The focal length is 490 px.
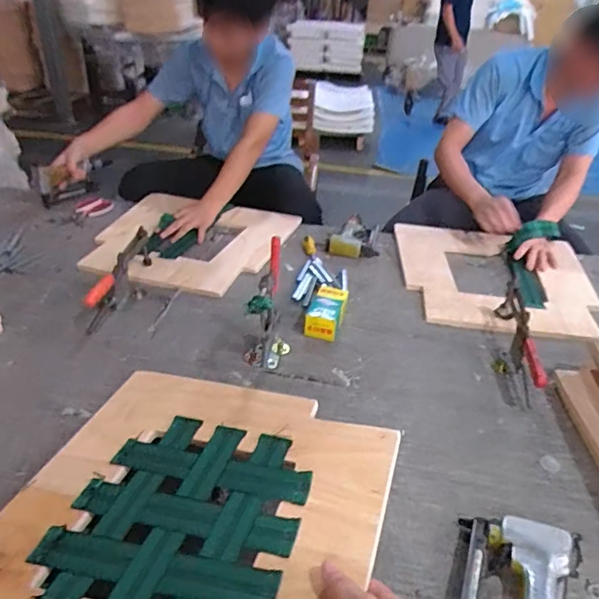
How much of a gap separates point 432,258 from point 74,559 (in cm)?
102.9

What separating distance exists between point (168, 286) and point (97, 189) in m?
0.604

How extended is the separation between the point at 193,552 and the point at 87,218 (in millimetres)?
1095

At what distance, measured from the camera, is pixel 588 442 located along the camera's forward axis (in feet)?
2.602

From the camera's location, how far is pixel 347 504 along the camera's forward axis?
1.869 feet

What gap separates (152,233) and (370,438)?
91.1 cm

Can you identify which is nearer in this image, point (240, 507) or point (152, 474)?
point (240, 507)

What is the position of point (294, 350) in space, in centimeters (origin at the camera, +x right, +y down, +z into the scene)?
(-1.0, 10.1, 96.4)

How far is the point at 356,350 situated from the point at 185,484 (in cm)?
45.2

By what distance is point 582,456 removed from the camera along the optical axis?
0.774m

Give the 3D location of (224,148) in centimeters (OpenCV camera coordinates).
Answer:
(-28.3, -56.8, 184.5)

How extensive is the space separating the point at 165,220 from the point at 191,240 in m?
0.095

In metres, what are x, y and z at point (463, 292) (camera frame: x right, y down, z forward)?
(0.385, -0.015, 1.150)

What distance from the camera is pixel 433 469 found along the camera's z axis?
2.419 feet

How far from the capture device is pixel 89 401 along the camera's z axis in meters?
0.808

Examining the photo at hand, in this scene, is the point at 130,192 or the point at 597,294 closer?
the point at 597,294

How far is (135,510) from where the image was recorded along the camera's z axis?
60.2 centimetres

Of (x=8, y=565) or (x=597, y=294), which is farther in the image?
(x=597, y=294)

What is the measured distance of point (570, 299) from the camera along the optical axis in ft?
3.769

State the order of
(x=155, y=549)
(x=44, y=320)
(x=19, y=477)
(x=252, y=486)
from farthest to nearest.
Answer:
1. (x=44, y=320)
2. (x=19, y=477)
3. (x=252, y=486)
4. (x=155, y=549)

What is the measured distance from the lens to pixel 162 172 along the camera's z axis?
1.577 m

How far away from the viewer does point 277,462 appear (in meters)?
0.638

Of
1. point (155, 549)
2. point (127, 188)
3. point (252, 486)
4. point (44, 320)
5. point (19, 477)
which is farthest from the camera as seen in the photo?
point (127, 188)
